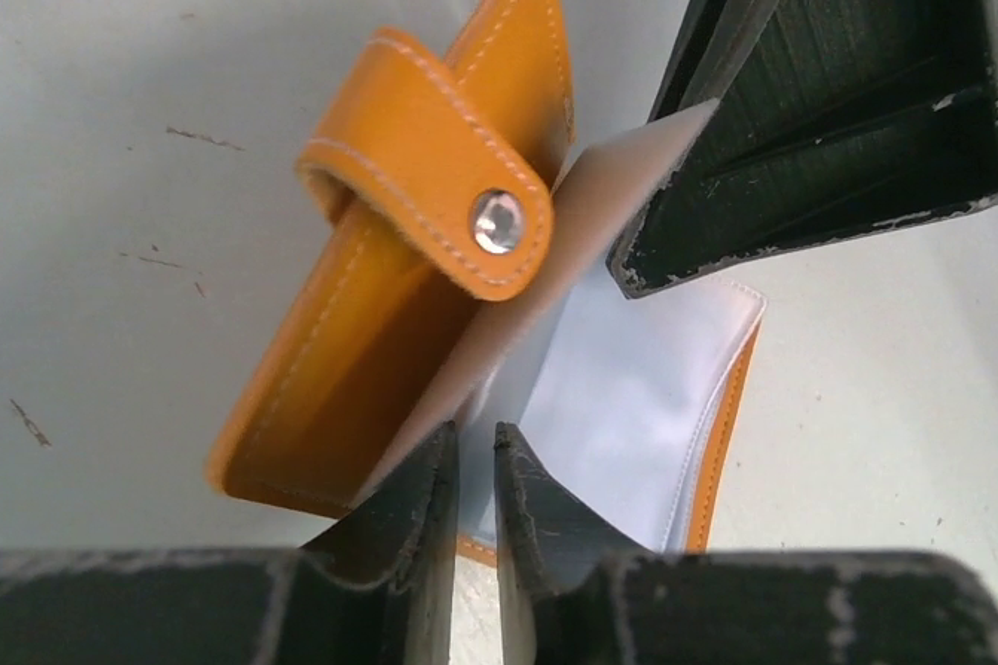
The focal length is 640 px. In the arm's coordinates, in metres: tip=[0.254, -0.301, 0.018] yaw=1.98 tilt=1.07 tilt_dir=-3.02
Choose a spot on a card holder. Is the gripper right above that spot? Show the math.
Card holder: at (341, 374)
Going straight down, the gripper lands at: (456, 435)
Offset right in the image: about -0.039 m
Offset up in the image: about 0.010 m
Image right, in the arm's axes = (cos(yaw), sin(yaw)) = (cos(1.98), sin(1.98)) = (-0.398, 0.917)
Image up, in the arm's axes = (-sin(yaw), cos(yaw)) = (-0.917, -0.398)
Move = offset right * image right + offset up * image up = -0.039 * (-0.398, 0.917) + 0.010 * (-0.917, -0.398) = (0.006, -0.040) m
Goal = tip + move = (0.254, -0.301) + (0.006, -0.040) = (0.260, -0.341) m
Length of the move = sqrt(0.006^2 + (-0.040)^2) = 0.040 m
Lined up (within 0.02 m)? 0.040 >= 0.02, so no
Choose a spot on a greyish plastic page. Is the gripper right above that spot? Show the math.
Greyish plastic page: at (580, 250)
Going straight down, the gripper lands at: (456, 435)
Offset right in the image: about -0.003 m
Offset up in the image: about 0.032 m
Image right, in the arm's axes = (cos(yaw), sin(yaw)) = (cos(1.98), sin(1.98)) = (-0.398, 0.917)
Image up, in the arm's axes = (-sin(yaw), cos(yaw)) = (-0.917, -0.398)
Move = offset right * image right + offset up * image up = -0.003 * (-0.398, 0.917) + 0.032 * (-0.917, -0.398) = (-0.028, -0.015) m
Goal = tip + move = (0.254, -0.301) + (-0.028, -0.015) = (0.226, -0.316) m
Length of the move = sqrt((-0.028)^2 + (-0.015)^2) = 0.032 m
Lined up (within 0.02 m)? 0.032 >= 0.02, so no
